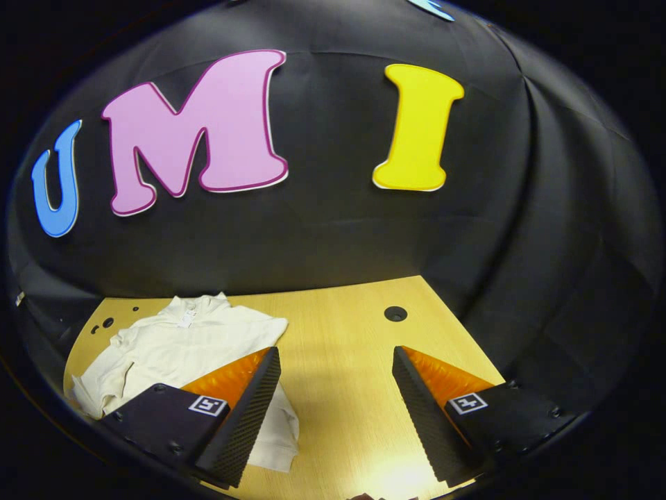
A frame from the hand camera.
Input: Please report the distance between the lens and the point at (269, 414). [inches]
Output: 10.1
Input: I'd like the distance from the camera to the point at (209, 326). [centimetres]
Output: 43.0
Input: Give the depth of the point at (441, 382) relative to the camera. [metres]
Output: 0.086
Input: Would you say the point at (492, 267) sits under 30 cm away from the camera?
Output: no
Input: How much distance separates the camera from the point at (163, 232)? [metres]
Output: 0.361
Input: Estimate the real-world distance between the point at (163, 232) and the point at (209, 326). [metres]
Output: 0.260
